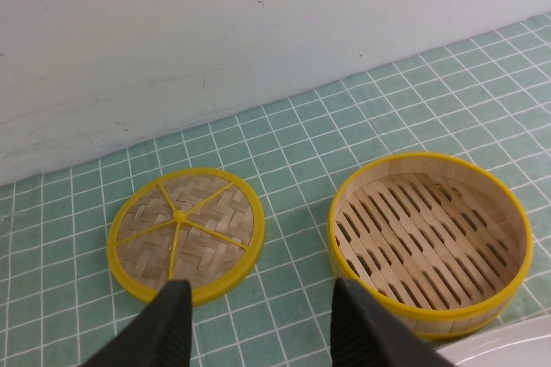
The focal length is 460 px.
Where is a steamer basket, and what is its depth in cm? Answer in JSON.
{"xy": [430, 309], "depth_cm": 52.5}
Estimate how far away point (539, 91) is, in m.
0.747
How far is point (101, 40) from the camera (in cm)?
64.8
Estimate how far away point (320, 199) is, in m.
0.685
